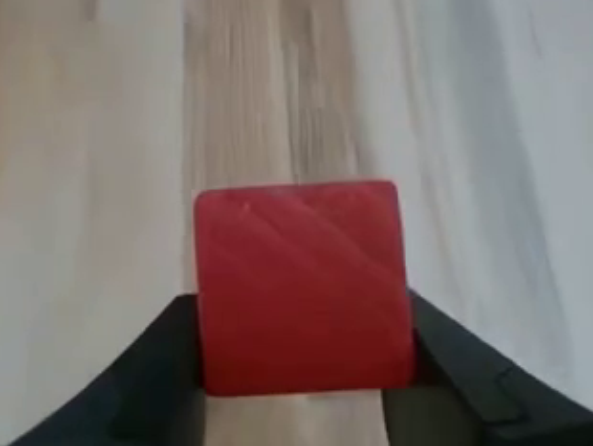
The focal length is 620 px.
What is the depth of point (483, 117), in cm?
23.5
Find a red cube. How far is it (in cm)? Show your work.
Pixel: (301, 289)
Endpoints: (198, 294), (405, 283)
Size in the image = √((405 − 198)² + (294 − 283)²) = 207 px
Real size ≈ 2.9 cm
Depth = focal length × real size / size in the image = 620 × 2.9 / 207 = 8.7 cm
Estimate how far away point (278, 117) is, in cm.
25.4
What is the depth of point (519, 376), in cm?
7.2
